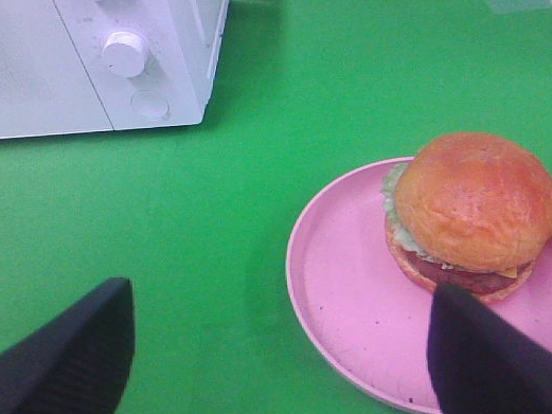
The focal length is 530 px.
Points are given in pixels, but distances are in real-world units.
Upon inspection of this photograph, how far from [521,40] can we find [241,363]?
0.460 meters

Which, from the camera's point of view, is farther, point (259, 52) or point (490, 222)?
point (259, 52)

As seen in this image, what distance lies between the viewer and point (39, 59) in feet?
1.554

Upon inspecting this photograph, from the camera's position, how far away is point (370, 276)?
1.345 feet

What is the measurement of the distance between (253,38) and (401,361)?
1.412ft

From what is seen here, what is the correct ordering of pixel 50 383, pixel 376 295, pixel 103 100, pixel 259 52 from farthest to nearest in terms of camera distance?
1. pixel 259 52
2. pixel 103 100
3. pixel 376 295
4. pixel 50 383

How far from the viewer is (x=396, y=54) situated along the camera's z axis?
1.921 feet

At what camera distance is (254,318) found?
40.2 centimetres

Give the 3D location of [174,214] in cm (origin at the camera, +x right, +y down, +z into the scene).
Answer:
(-9.1, 0.6, 47.6)

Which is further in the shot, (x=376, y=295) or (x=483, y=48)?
(x=483, y=48)

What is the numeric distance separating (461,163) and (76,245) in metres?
0.325

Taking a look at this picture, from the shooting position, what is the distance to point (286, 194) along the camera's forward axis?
47.5 cm

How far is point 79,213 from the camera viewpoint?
1.612 ft

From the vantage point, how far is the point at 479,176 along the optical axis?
12.64 inches

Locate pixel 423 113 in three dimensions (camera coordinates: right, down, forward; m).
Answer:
(0.146, -0.093, 0.521)

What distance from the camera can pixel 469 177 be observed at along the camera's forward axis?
0.322 metres

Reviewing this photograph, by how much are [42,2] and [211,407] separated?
0.341 m
